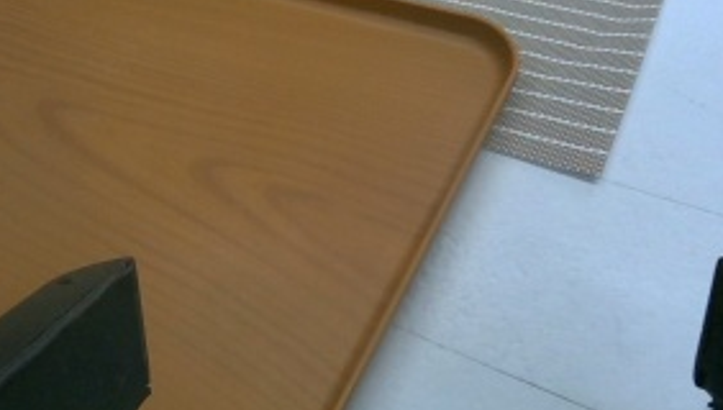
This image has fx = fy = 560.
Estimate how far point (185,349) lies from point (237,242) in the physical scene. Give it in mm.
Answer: Approximately 47 mm.
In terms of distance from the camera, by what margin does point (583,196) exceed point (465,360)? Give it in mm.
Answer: Approximately 33 mm.
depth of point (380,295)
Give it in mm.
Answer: Approximately 203 mm.
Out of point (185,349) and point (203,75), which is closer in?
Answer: Point (185,349).
